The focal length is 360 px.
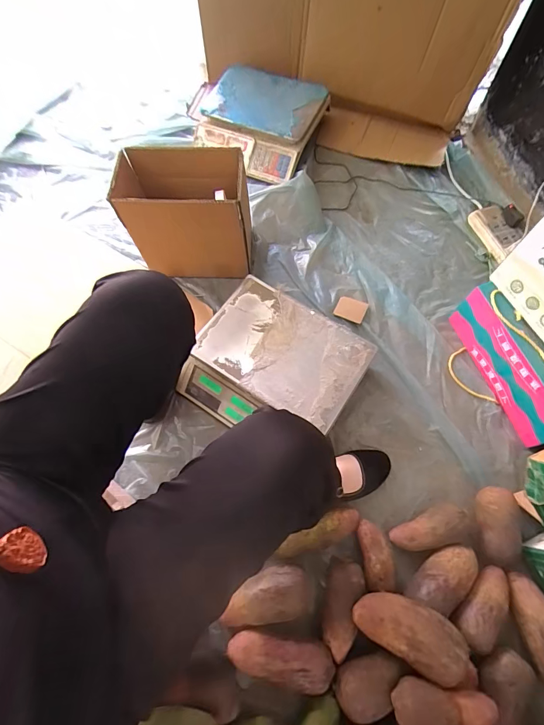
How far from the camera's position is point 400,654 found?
548 mm

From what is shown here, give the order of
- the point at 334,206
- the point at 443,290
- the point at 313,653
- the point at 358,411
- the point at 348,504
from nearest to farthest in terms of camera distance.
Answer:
1. the point at 313,653
2. the point at 348,504
3. the point at 358,411
4. the point at 443,290
5. the point at 334,206

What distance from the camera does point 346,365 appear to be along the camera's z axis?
0.734 m

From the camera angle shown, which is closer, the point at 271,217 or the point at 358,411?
the point at 358,411

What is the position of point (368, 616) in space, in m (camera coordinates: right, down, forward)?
(0.155, 0.407, 0.572)

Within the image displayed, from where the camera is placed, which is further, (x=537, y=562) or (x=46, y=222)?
(x=46, y=222)

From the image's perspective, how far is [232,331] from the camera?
772 mm

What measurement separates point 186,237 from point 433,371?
639 mm

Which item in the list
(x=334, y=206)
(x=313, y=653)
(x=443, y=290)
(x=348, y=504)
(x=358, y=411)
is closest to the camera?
(x=313, y=653)

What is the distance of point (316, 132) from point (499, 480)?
1059mm

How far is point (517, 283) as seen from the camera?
2.347 ft

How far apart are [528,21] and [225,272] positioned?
0.952 metres

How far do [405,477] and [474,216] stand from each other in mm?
752

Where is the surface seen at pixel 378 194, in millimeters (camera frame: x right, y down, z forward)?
(313, -495, 1054)

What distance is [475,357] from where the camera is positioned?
2.738 ft

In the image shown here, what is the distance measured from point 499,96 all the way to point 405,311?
0.728 meters

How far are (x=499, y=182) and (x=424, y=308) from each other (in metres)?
0.495

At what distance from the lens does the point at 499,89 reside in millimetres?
1014

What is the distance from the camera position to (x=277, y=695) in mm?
631

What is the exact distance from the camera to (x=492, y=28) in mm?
864

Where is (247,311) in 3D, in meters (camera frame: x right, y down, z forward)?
(-0.053, -0.111, 0.783)

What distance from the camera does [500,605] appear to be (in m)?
0.606

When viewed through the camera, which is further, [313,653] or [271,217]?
[271,217]
